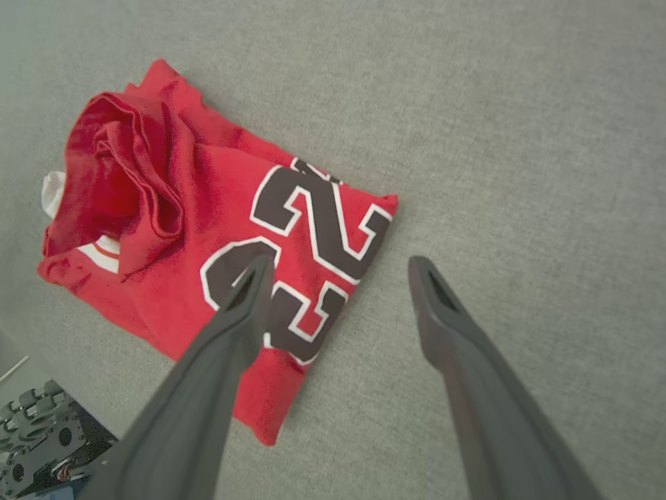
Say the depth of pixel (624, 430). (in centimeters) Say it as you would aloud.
fifteen centimetres
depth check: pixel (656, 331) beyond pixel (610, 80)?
no
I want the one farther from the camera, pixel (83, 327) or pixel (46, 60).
pixel (46, 60)
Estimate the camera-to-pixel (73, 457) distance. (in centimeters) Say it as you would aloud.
forty-five centimetres
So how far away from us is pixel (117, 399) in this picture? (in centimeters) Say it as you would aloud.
twenty-three centimetres
